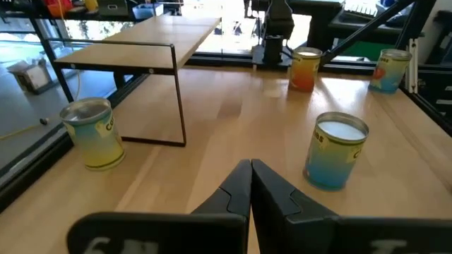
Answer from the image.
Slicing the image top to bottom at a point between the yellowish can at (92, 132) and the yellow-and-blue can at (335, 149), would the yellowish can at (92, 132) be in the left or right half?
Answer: left
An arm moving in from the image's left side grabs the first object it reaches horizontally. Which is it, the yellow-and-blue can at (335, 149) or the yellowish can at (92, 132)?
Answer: the yellowish can
